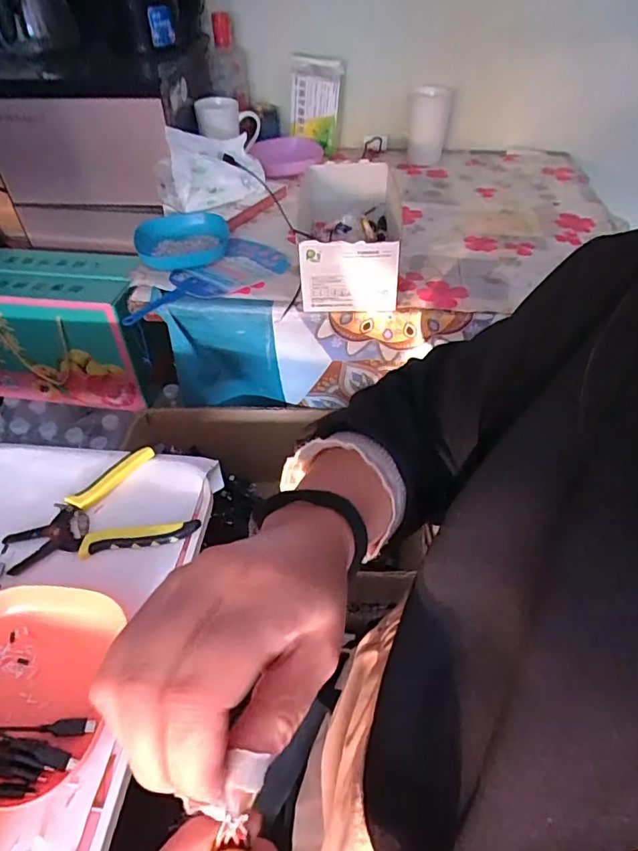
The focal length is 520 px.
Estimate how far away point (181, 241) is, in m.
0.764
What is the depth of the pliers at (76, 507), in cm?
48.7
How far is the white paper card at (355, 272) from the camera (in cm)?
64.0
